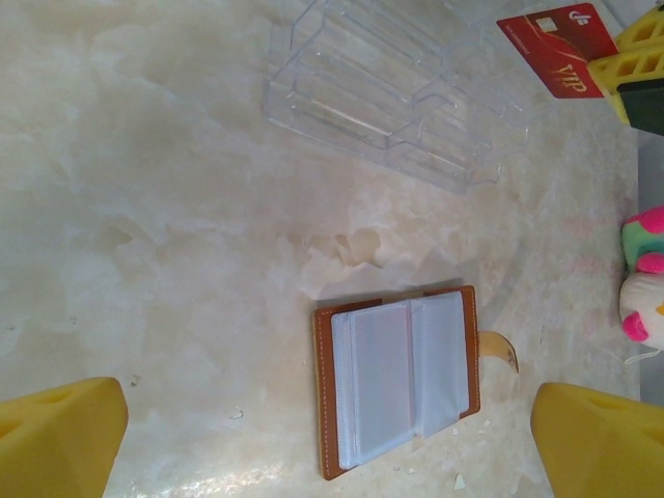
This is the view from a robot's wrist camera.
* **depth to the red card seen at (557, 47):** 240 mm
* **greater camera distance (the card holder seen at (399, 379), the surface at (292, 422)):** the card holder seen at (399, 379)
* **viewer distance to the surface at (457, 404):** 304 mm
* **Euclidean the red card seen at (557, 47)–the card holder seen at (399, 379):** 228 mm
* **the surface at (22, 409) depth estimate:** 75 mm
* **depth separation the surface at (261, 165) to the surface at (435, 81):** 102 mm
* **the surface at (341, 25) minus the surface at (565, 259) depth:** -196 mm
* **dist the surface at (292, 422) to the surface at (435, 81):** 281 mm
